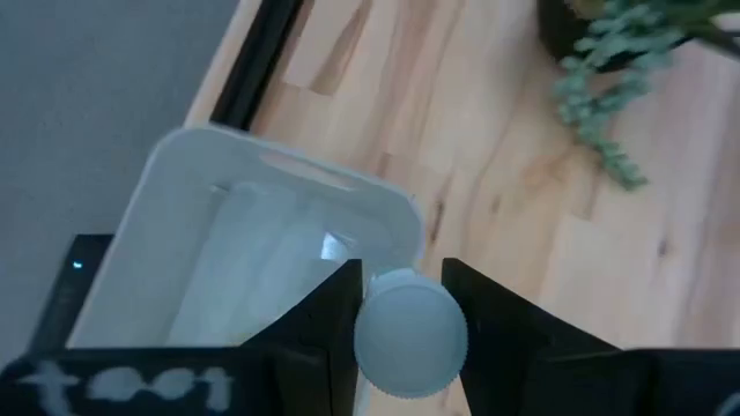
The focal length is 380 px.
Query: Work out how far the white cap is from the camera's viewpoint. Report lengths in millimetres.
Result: 79 mm
